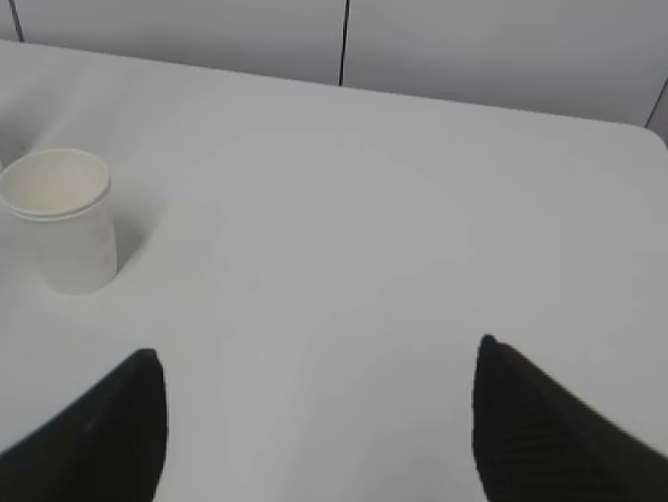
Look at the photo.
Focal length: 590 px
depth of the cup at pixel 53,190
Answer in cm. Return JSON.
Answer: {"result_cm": 44.6}
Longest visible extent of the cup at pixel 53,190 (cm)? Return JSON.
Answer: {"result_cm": 10.7}
